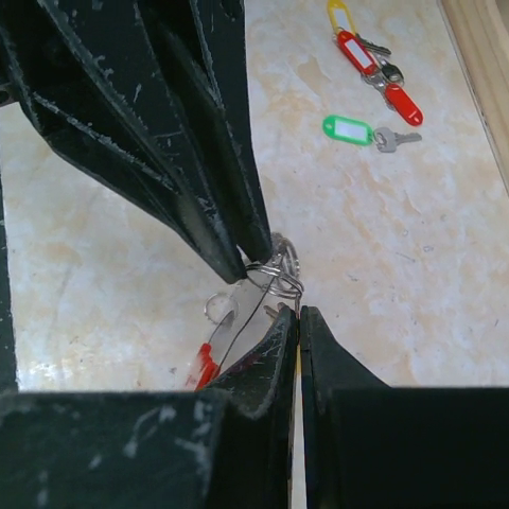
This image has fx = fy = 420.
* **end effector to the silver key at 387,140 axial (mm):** 248
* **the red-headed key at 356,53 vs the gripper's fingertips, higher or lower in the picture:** higher
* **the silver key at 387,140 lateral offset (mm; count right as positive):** 74
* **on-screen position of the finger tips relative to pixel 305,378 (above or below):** above
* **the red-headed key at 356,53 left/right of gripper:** right
